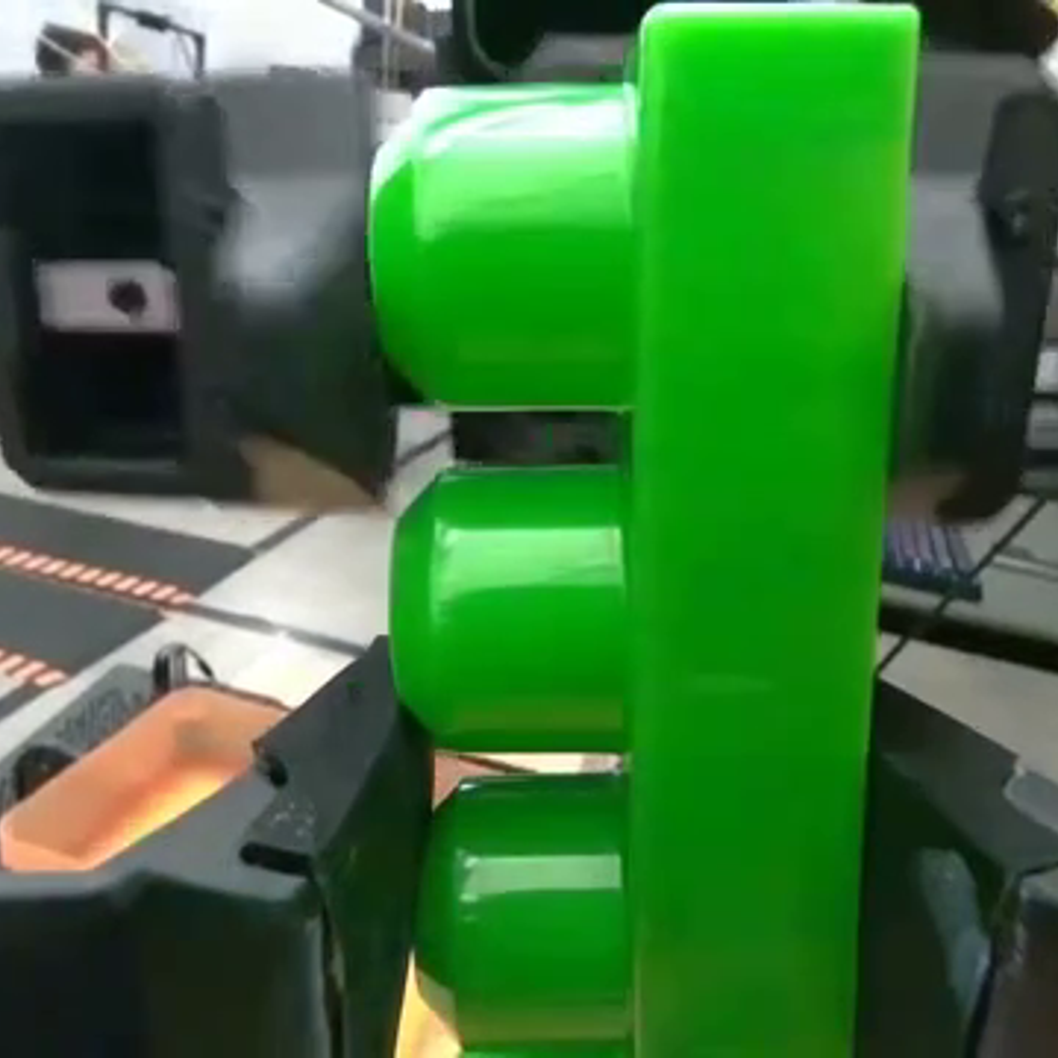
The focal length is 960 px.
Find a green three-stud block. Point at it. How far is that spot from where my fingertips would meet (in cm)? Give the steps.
Where the fingertips would meet: pixel (601, 705), depth ≈ 11.0 cm
Green three-stud block: pixel (686, 186), depth ≈ 6.6 cm
Forward = object depth − fingertip depth = 6.6 − 11.0 = -4.4 cm
Right of the fingertips ≈ 0.2 cm
Down from the fingertips ≈ -4.3 cm
Straight-line distance = √(forward² + right² + down²) = √((-4.4)² + 0.2² + (-4.3)²) = 6.2 cm
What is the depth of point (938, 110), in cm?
10.7
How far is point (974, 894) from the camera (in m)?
0.066
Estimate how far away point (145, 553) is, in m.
3.153
